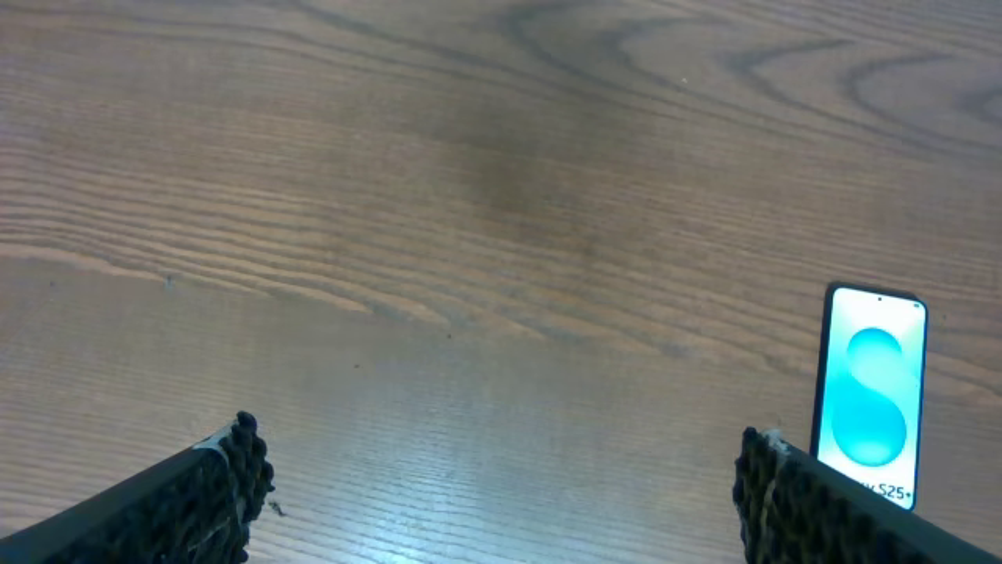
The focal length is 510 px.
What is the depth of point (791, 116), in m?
0.416
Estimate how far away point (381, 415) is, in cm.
37.1
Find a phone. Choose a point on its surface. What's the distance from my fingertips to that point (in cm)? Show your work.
Where the fingertips would meet: at (499, 462), depth ≈ 9.5 cm
Phone: at (874, 329), depth ≈ 38.3 cm
Ahead = object depth − fingertip depth = 38.3 − 9.5 = 28.8 cm
Right of the fingertips ≈ 28.2 cm
Down from the fingertips ≈ 0.2 cm
Straight-line distance = √(ahead² + right² + down²) = √(28.8² + 28.2² + 0.2²) = 40.3 cm
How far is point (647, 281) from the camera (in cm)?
39.2
